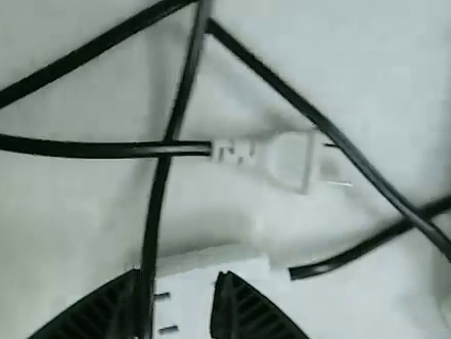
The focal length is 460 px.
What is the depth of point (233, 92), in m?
0.176
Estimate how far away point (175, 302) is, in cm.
16.4
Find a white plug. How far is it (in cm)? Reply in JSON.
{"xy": [292, 159], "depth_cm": 17.1}
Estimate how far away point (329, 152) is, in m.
0.183
